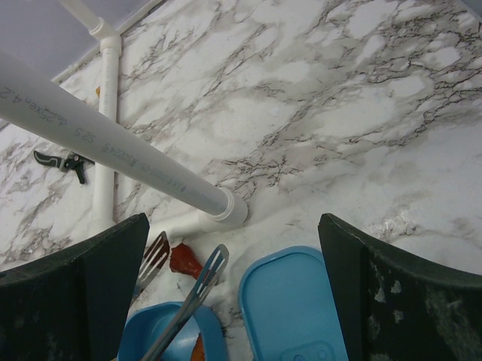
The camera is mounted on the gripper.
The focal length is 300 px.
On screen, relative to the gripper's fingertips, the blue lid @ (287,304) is lower.
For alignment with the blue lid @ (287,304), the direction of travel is right.
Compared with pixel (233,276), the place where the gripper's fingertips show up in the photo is higher.
